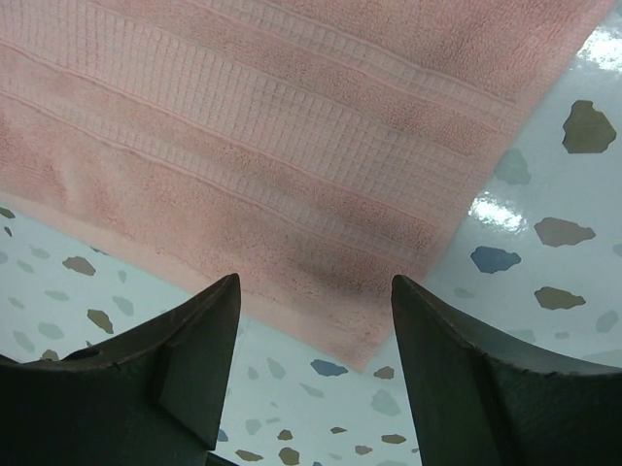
which of the spot at pixel (550,277) and the spot at pixel (425,440) does the camera see from farther away The spot at pixel (550,277) is deeper.
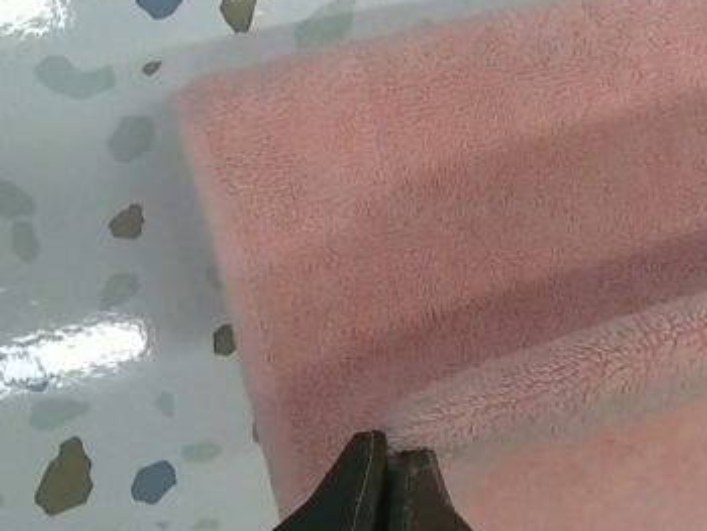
which of the spot at pixel (182,527) and the spot at pixel (362,354) does the camera see from farther away The spot at pixel (182,527) is deeper.
